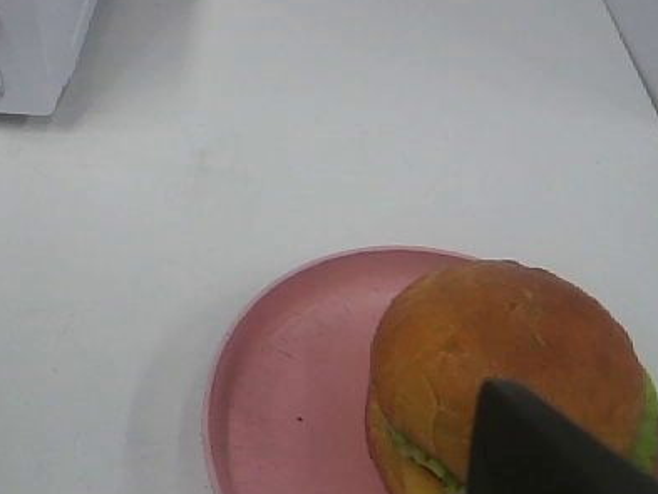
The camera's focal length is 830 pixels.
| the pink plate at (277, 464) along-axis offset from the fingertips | 20.9 centimeters |
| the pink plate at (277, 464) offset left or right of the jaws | right: 2.3 centimeters |
